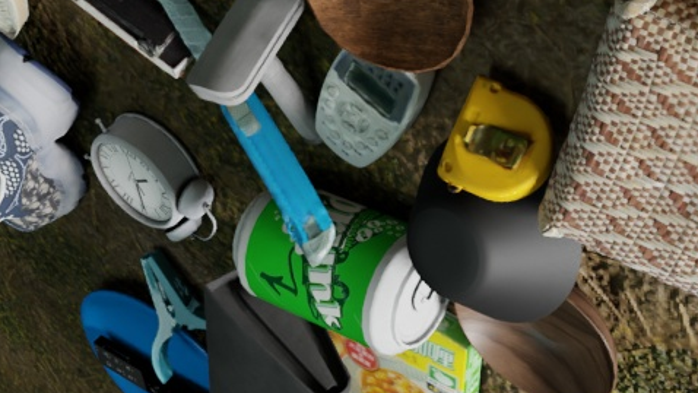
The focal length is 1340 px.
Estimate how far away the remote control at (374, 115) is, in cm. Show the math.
Edges: (385, 68), (354, 166)
True size parallel to the image plane ≈ 6.3 cm
Size in pixels = √((385 - 354)² + (166 - 68)²) = 103 px
Depth = focal length × true size / size in pixels = 1340 × 6.3 / 103 = 82.0 cm
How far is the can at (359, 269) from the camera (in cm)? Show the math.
Edges: (240, 219), (445, 314)
True size parallel to the image plane ≈ 15.5 cm
Size in pixels = √((445 - 240)² + (314 - 219)²) = 226 px
Depth = focal length × true size / size in pixels = 1340 × 15.5 / 226 = 91.9 cm
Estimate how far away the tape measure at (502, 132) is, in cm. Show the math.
Edges: (525, 95), (478, 197)
True size parallel to the image plane ≈ 6.3 cm
Size in pixels = √((525 - 478)² + (197 - 95)²) = 112 px
Depth = focal length × true size / size in pixels = 1340 × 6.3 / 112 = 75.4 cm
